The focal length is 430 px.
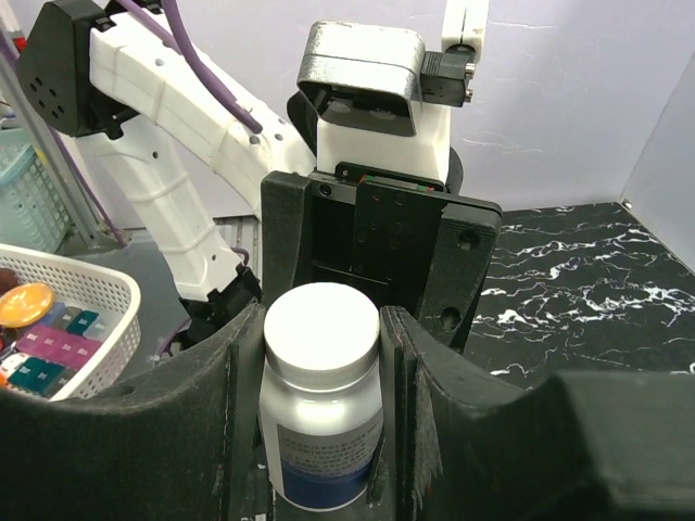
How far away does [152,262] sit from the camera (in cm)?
72.5

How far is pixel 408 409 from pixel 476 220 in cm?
8.9

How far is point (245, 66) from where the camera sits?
0.625 m

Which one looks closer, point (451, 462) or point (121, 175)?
point (451, 462)

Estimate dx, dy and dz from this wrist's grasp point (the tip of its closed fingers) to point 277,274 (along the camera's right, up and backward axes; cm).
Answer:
(-2.4, 1.2, -4.4)

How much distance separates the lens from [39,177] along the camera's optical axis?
683mm

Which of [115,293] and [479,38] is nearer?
[479,38]

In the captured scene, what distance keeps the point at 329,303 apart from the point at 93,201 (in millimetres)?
696

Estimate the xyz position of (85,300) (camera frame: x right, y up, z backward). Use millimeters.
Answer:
(-390, -53, -627)

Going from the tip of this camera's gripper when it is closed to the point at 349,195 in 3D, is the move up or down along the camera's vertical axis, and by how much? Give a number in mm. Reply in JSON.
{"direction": "up", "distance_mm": 48}

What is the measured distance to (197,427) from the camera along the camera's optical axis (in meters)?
0.074

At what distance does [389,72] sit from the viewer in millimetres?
142

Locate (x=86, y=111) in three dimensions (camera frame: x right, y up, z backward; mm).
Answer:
(-207, 121, -335)

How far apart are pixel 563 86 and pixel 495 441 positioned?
0.811 m

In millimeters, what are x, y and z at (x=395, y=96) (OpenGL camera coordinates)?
(16, 57, -144)

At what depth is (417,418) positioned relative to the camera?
0.088 metres

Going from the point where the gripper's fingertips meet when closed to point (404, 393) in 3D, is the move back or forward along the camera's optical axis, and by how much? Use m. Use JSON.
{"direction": "back", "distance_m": 0.046}

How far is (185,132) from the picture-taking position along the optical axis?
1.031ft

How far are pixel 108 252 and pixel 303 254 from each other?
0.680 meters

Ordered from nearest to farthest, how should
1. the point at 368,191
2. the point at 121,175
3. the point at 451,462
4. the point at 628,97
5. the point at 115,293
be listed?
the point at 451,462, the point at 368,191, the point at 121,175, the point at 115,293, the point at 628,97

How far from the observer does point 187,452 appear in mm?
69

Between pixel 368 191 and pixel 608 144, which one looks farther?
pixel 608 144

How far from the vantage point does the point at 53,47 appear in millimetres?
296

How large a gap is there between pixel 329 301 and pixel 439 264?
0.050 metres

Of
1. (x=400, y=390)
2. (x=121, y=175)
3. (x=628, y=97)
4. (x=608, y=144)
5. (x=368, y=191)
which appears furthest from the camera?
(x=608, y=144)

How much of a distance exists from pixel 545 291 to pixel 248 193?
536 millimetres

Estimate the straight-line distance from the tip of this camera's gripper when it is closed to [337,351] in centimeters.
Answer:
1.9
